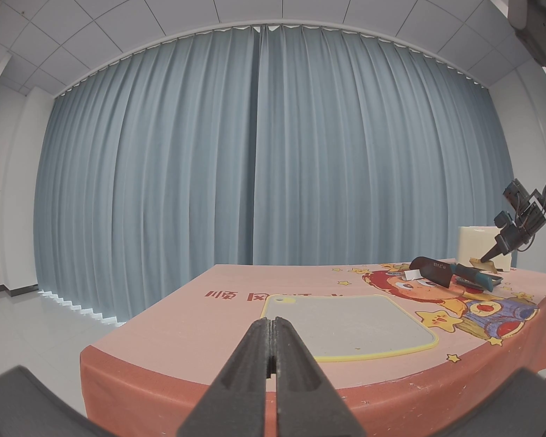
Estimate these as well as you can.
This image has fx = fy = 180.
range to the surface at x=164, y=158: 123.7 centimeters
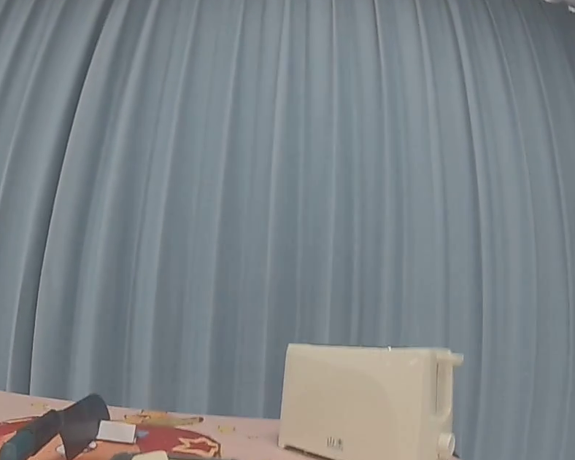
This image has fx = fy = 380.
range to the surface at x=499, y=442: 117.3 centimeters
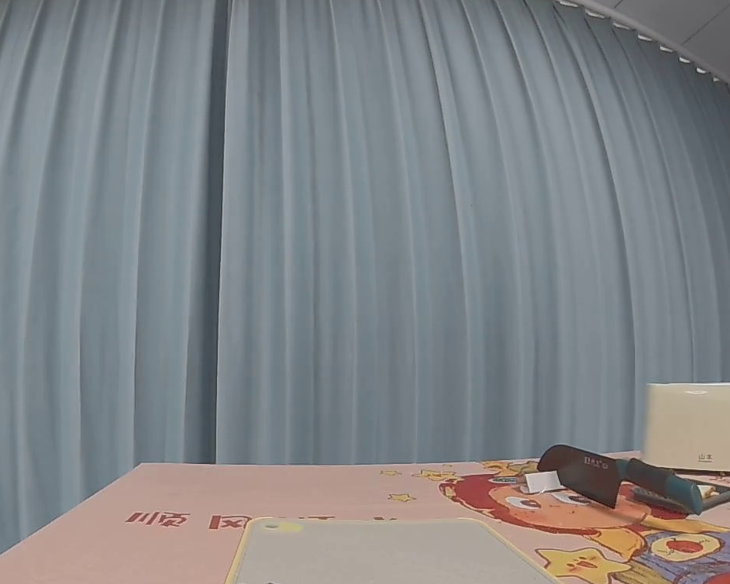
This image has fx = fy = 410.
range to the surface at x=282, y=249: 129.4 centimeters
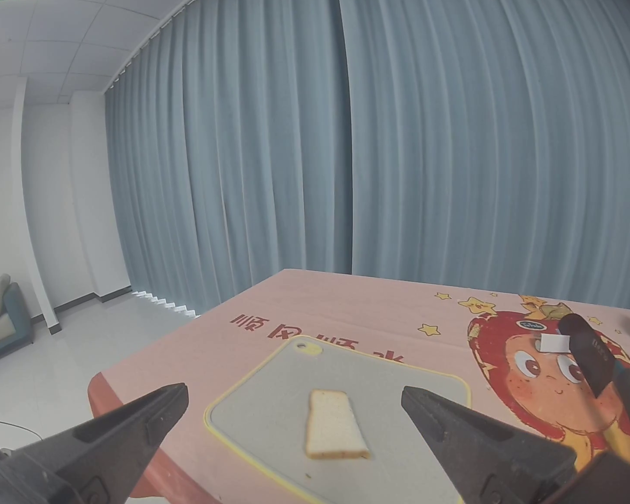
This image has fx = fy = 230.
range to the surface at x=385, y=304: 44.6 centimeters
